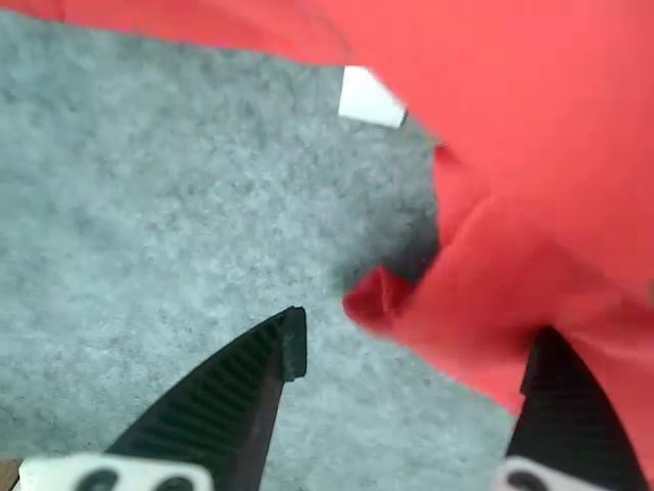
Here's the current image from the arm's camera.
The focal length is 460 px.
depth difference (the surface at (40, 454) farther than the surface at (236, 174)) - 9 cm.
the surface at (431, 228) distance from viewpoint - 12 cm.
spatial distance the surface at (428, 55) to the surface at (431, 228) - 4 cm.
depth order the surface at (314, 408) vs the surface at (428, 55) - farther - The surface at (314, 408).
